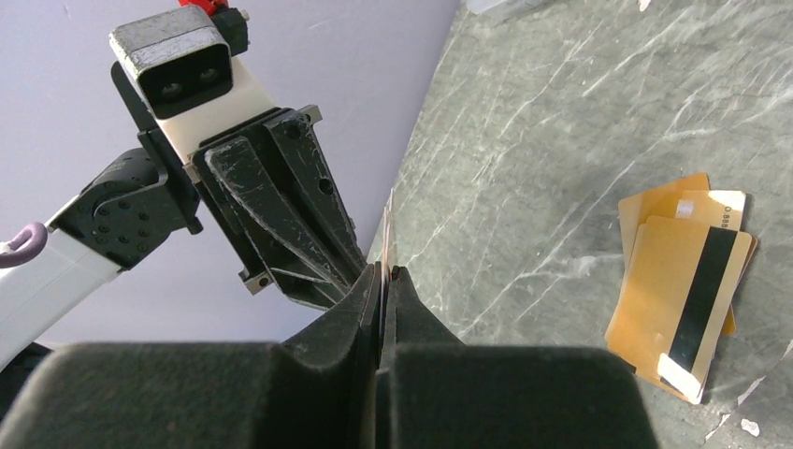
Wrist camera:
From end to end, how long is the orange-gold VIP credit card @ <689, 256>? Round it. Tell me briefly.
Looks like 9 centimetres.

